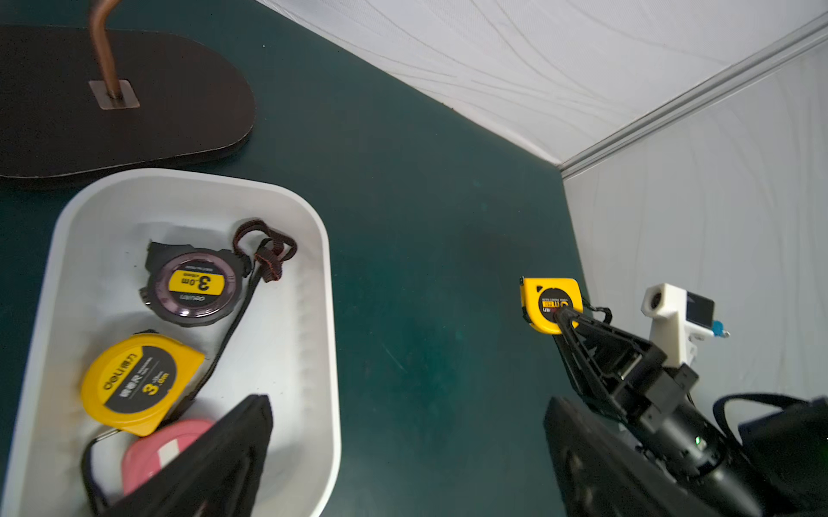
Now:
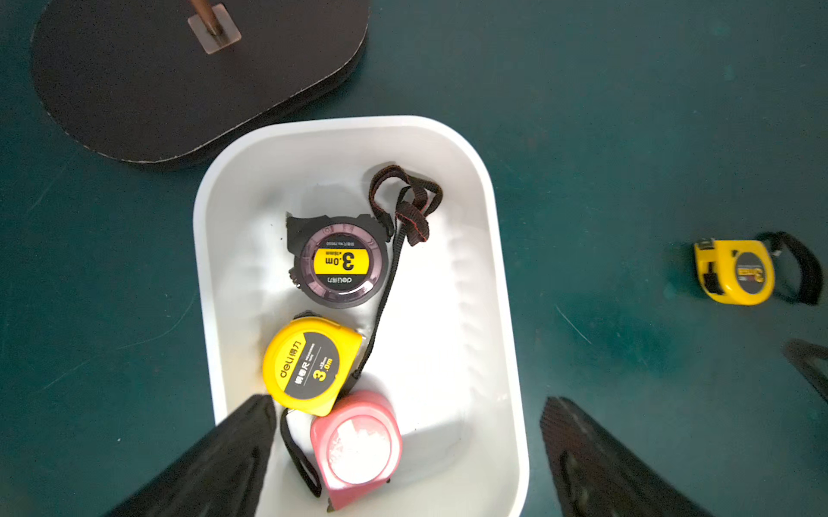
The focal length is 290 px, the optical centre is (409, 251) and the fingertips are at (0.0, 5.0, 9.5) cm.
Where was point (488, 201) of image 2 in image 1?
[325, 256]
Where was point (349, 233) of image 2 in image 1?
[209, 261]
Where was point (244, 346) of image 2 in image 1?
[68, 357]
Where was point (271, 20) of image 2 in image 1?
[169, 102]
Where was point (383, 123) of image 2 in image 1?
[255, 185]
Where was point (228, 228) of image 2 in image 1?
[85, 246]
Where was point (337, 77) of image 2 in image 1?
[220, 152]
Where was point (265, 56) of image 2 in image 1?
[157, 123]
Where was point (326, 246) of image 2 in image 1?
[185, 269]
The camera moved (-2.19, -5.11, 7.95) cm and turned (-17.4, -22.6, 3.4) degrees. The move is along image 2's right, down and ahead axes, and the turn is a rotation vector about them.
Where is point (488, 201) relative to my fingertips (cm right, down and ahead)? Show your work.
Same point in image 1: (325, 256)
Lens distortion: small
With the camera's turn undone = (325, 256) rotated by (17.4, 22.6, -3.4) degrees = (439, 167)
Parallax in x = 439 - 488 = -49 px
Pixels from centre = 439 - 409 = 30 px
Depth = (focal length * move right - pixels from centre * move ahead) / parallax = (290 * (-2.19) - 30 * 7.95) / (-49) = (-635.1 - 238.5) / (-49) = -873.6 / (-49) = 17.8 cm
Right of the camera ≈ 4.8 cm
Down from the camera ≈ -2.8 cm
From the fingertips = (right, down, depth) - fingertips = (4.8, -2.8, 17.8) - (0.0, 5.0, 9.5) = (4.8, -7.8, 8.3) cm
Between the fingers? no
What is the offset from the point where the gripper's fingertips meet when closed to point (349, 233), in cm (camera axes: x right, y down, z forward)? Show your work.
Same point in image 1: (209, 261)
Lens distortion: small
With the camera's turn undone = (209, 261) rotated by (17.4, 22.6, -3.4) degrees = (343, 183)
Parallax in y = 183 - 233 = -50 px
Pixels from centre = 183 - 251 = -68 px
Depth = (focal length * move down - pixels from centre * move ahead) / parallax = (290 * (-5.11) - (-68) * 7.95) / (-50) = (-1481.9 - (-540.6)) / (-50) = -941.3 / (-50) = 18.8 cm
Right of the camera = (x - centre x) * depth / focal length = (349 - 409) * 18.8 / 290 = -3.9 cm
Down from the camera = (y - centre y) * depth / focal length = (233 - 251) * 18.8 / 290 = -1.2 cm
From the fingertips = (right, down, depth) - fingertips = (-3.9, -1.2, 18.8) - (0.0, 5.0, 9.5) = (-3.9, -6.2, 9.3) cm
Between the fingers? no
